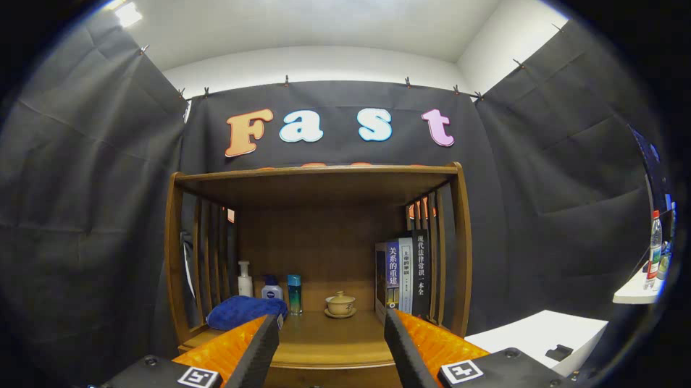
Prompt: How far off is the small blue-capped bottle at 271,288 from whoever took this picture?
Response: approximately 62.7 centimeters

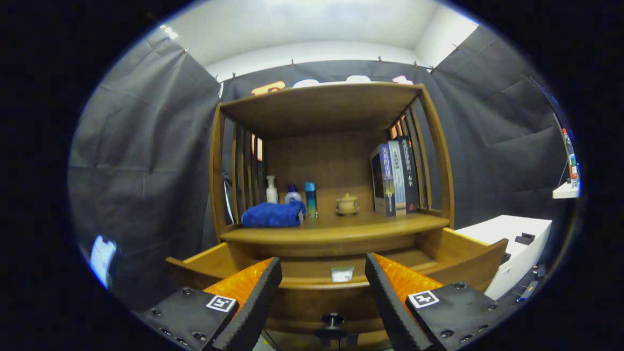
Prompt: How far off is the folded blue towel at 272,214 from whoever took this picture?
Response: approximately 48.2 centimeters

